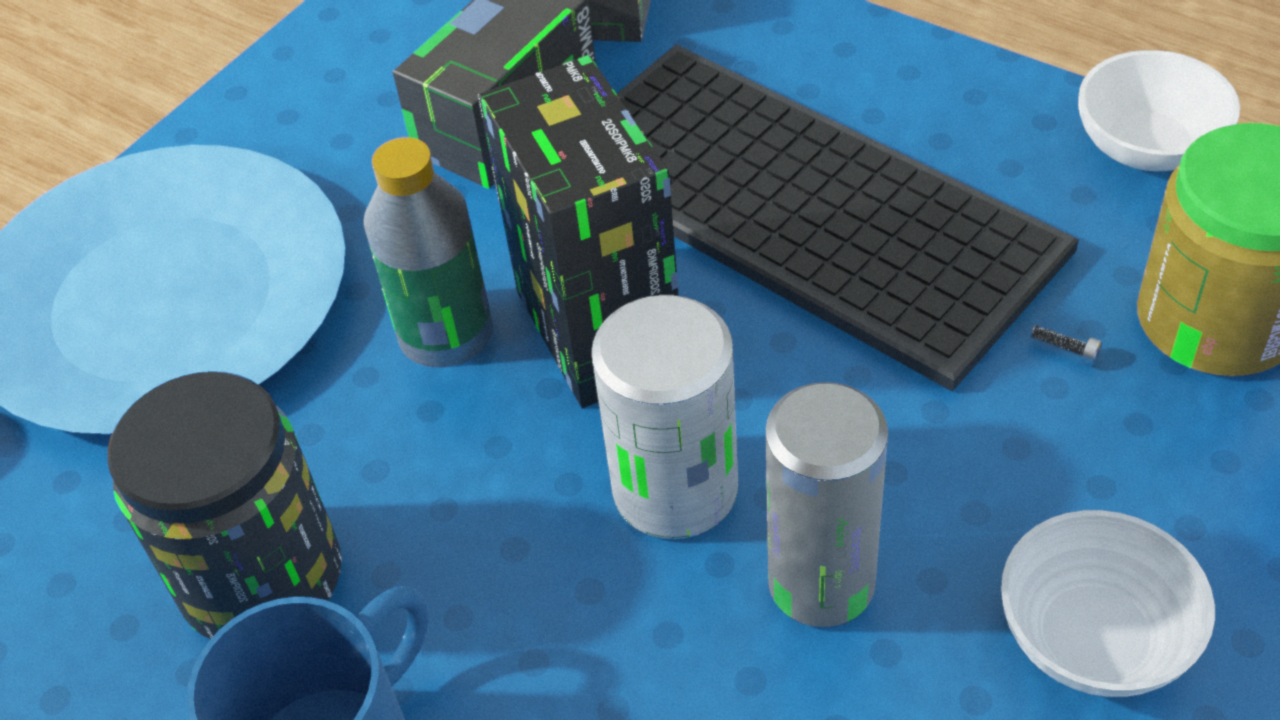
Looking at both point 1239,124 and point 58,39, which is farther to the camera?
point 58,39

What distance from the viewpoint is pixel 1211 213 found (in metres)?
0.780

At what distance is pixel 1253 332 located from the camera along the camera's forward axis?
820mm

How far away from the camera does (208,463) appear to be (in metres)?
0.711

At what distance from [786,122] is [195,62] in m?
1.347

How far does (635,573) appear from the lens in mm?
803

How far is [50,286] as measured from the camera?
954 mm

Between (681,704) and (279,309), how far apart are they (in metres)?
0.346

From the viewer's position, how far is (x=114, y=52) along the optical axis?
2140 mm

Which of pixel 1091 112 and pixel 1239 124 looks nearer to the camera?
pixel 1239 124

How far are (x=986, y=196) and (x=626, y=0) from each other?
0.911 feet

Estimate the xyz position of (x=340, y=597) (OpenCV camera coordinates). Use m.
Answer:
(-0.153, 0.121, 0.807)

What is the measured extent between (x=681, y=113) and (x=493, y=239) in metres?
0.146

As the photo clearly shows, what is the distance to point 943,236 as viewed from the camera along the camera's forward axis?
2.993 ft

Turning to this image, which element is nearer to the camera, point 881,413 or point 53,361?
point 881,413

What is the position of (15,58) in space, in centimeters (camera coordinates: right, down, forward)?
(-85.0, -41.0, 214.7)

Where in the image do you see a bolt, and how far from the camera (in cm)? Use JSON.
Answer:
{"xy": [1070, 344], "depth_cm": 86.4}

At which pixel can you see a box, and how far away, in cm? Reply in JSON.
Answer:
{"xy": [578, 208], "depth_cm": 75.9}

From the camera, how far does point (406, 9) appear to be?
1109 mm
